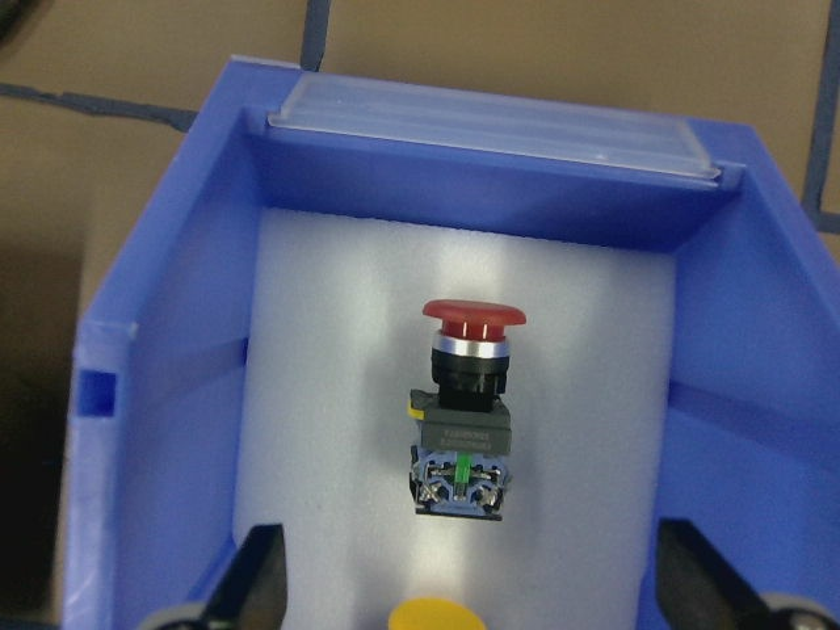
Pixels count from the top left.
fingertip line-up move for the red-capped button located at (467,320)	0.4 cm to the right, 4.9 cm up
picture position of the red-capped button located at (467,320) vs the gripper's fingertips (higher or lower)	higher
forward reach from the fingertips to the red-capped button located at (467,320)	6.4 cm
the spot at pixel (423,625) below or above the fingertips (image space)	below
